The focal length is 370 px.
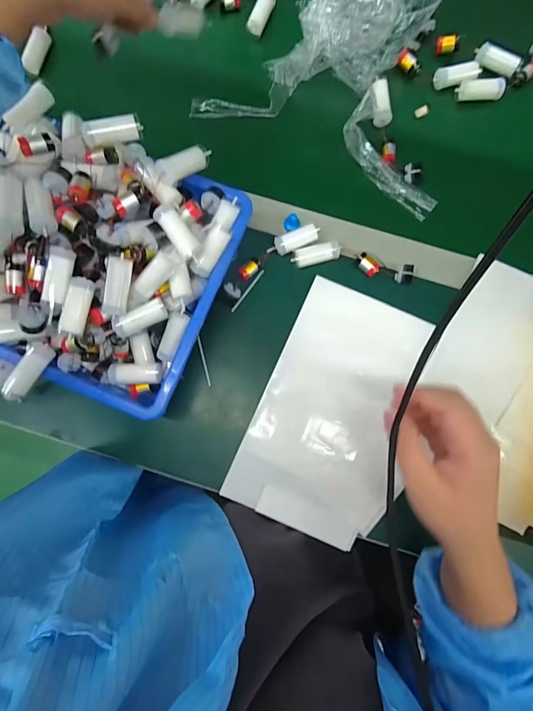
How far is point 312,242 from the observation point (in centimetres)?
41.4

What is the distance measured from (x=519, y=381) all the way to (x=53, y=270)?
0.475 m

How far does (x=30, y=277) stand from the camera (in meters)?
0.324

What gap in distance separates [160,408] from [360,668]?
257mm

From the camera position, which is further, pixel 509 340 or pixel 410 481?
pixel 509 340

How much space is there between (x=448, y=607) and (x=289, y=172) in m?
0.588

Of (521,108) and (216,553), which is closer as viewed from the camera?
(216,553)

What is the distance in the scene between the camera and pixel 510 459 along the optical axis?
1.297ft

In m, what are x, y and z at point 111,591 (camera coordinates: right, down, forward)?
(-0.086, 0.130, 0.205)

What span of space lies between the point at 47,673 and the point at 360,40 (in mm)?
565

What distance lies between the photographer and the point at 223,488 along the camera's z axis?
1.296 ft

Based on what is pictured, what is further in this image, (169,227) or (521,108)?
(521,108)

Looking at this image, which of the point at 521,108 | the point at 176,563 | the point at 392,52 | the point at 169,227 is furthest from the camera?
the point at 521,108

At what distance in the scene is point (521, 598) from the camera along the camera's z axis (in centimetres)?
31.7

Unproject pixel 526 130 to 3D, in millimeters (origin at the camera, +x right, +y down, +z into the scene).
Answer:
(403, -348, 574)

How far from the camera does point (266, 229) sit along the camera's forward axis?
435mm

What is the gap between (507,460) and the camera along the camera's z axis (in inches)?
15.66

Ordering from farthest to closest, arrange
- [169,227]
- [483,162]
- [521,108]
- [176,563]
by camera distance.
[483,162] → [521,108] → [169,227] → [176,563]

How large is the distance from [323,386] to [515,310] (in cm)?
23.4

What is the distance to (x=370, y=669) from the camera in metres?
0.272

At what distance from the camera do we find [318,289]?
1.359ft

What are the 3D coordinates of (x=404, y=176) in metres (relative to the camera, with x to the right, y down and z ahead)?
(0.165, -0.214, 0.443)

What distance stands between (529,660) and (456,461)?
166 mm
